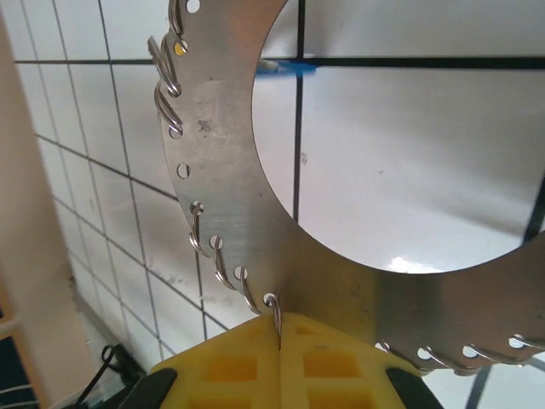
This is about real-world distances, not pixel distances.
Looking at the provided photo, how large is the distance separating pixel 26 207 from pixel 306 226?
23.01 inches

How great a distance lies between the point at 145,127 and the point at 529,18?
0.24 m

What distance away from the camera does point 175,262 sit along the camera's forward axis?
0.30 metres

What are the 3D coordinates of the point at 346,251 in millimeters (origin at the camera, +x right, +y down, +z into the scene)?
(36, 21, 165)

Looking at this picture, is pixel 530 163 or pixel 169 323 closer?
pixel 530 163

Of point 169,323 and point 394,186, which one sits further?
point 169,323

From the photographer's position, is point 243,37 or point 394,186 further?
point 394,186

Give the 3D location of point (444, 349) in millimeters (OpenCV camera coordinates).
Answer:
(43, 36, 84)

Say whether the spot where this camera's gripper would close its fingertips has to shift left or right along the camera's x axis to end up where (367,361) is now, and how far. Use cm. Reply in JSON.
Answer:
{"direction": "right", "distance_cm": 1.6}

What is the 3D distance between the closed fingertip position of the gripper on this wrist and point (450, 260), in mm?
79

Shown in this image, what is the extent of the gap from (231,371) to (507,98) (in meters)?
0.11

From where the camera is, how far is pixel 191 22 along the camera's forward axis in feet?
0.28

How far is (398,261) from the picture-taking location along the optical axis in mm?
147

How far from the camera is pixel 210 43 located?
8.3cm

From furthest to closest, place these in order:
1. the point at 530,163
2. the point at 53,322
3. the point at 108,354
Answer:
1. the point at 53,322
2. the point at 108,354
3. the point at 530,163

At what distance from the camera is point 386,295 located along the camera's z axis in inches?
3.39

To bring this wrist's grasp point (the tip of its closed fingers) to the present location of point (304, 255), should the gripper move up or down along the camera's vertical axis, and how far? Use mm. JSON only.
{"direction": "up", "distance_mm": 22}

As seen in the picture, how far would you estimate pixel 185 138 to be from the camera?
89 millimetres

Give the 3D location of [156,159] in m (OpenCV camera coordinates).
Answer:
(-0.093, -0.039, 0.269)

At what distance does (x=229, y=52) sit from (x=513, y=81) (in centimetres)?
8.6

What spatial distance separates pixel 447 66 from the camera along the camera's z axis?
4.42 inches

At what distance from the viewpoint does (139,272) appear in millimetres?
372

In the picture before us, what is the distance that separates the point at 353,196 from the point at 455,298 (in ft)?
0.25

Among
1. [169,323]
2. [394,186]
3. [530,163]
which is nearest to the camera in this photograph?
[530,163]

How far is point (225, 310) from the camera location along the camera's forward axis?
265mm

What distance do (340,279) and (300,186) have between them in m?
0.09

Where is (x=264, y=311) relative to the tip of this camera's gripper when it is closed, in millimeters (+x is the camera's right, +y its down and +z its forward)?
(-4, -5, 3)
